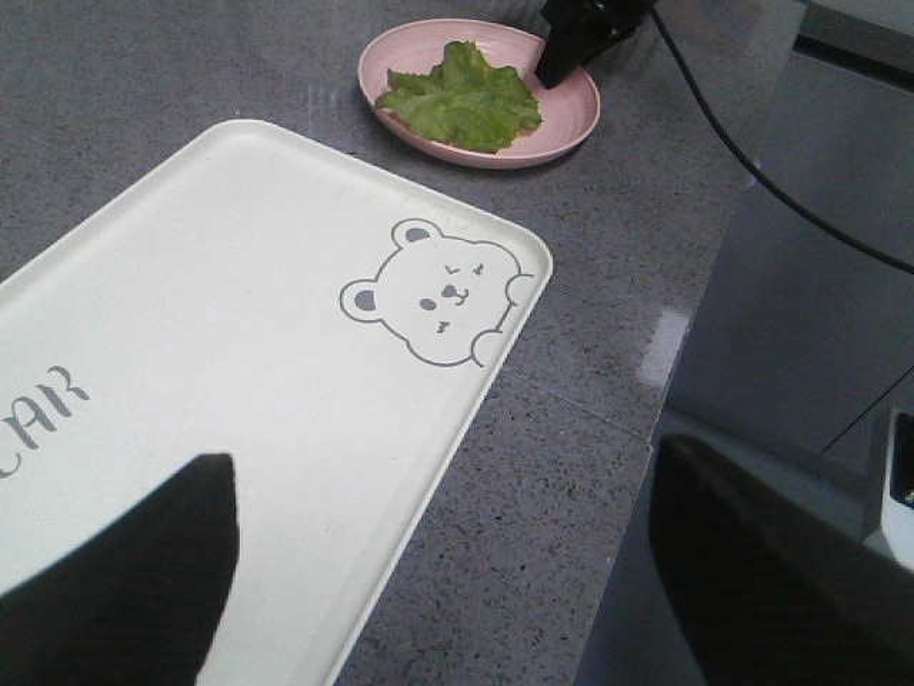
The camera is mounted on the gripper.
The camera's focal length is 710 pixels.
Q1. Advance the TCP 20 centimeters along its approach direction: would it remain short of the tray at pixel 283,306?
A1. Yep

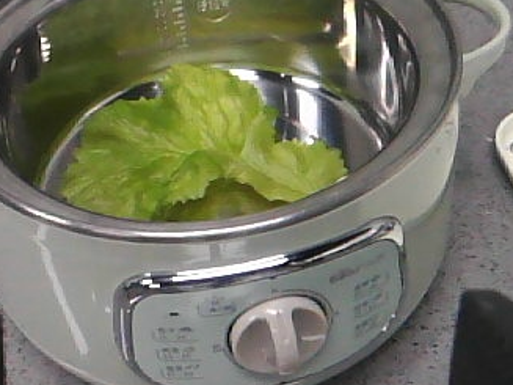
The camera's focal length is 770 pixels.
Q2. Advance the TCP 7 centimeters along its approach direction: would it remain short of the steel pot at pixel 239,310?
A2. Yep

